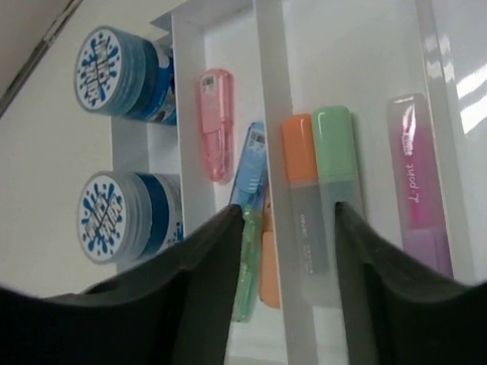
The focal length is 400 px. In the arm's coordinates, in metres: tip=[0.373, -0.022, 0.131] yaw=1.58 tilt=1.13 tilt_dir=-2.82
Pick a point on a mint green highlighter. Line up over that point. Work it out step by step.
Mint green highlighter: pixel (333, 153)
Going straight down, the gripper lands at: (390, 216)
Offset right in the picture ≈ -0.027 m
Offset up in the picture ≈ 0.038 m
Picture right, in the arm's axes = (cos(yaw), sin(yaw)) = (cos(1.58), sin(1.58)) = (-0.009, 1.000)
Picture up, in the arm's axes = (-sin(yaw), cos(yaw)) = (-1.000, -0.009)
Move = offset right × picture right + offset up × picture up = -0.027 × (-0.009, 1.000) + 0.038 × (-1.000, -0.009) = (-0.038, -0.027) m
New position = tip + move = (0.373, -0.022) + (-0.038, -0.027) = (0.335, -0.049) m
Distance to move = √((-0.038)² + (-0.027)²) = 0.047 m
Lined up before moving (within 0.02 m)? 0.047 ≥ 0.02, so no
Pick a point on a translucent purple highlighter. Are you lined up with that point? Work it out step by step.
Translucent purple highlighter: pixel (414, 169)
Going straight down, the gripper lands at: (390, 216)
Offset right in the picture ≈ 0.019 m
Offset up in the picture ≈ 0.025 m
Picture right, in the arm's axes = (cos(yaw), sin(yaw)) = (cos(1.58), sin(1.58)) = (-0.009, 1.000)
Picture up, in the arm's axes = (-sin(yaw), cos(yaw)) = (-1.000, -0.009)
Move = offset right × picture right + offset up × picture up = 0.019 × (-0.009, 1.000) + 0.025 × (-1.000, -0.009) = (-0.025, 0.019) m
New position = tip + move = (0.373, -0.022) + (-0.025, 0.019) = (0.348, -0.003) m
Distance to move = √((-0.025)² + 0.019²) = 0.031 m
Lined up (within 0.02 m)? 0.031 ≥ 0.02, so no
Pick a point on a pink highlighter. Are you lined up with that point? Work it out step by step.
Pink highlighter: pixel (215, 123)
Going straight down, the gripper lands at: (390, 216)
Offset right in the picture ≈ -0.126 m
Offset up in the picture ≈ 0.072 m
Picture right, in the arm's axes = (cos(yaw), sin(yaw)) = (cos(1.58), sin(1.58)) = (-0.009, 1.000)
Picture up, in the arm's axes = (-sin(yaw), cos(yaw)) = (-1.000, -0.009)
Move = offset right × picture right + offset up × picture up = -0.126 × (-0.009, 1.000) + 0.072 × (-1.000, -0.009) = (-0.071, -0.127) m
New position = tip + move = (0.373, -0.022) + (-0.071, -0.127) = (0.302, -0.149) m
Distance to move = √((-0.071)² + (-0.127)²) = 0.145 m
Lined up (within 0.02 m)? 0.145 ≥ 0.02, so no
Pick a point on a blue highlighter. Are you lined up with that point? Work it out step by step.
Blue highlighter: pixel (249, 169)
Going straight down, the gripper lands at: (390, 216)
Offset right in the picture ≈ -0.094 m
Offset up in the picture ≈ 0.035 m
Picture right, in the arm's axes = (cos(yaw), sin(yaw)) = (cos(1.58), sin(1.58)) = (-0.009, 1.000)
Picture up, in the arm's axes = (-sin(yaw), cos(yaw)) = (-1.000, -0.009)
Move = offset right × picture right + offset up × picture up = -0.094 × (-0.009, 1.000) + 0.035 × (-1.000, -0.009) = (-0.034, -0.094) m
New position = tip + move = (0.373, -0.022) + (-0.034, -0.094) = (0.339, -0.116) m
Distance to move = √((-0.034)² + (-0.094)²) = 0.100 m
Lined up (within 0.02 m)? 0.100 ≥ 0.02, so no
